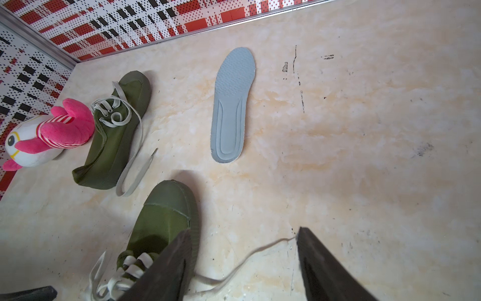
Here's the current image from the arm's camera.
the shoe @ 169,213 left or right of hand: left
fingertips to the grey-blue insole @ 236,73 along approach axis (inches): 13
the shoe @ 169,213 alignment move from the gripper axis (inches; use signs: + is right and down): (-4, 4)
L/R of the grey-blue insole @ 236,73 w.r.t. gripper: left
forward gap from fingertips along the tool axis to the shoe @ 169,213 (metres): 0.12
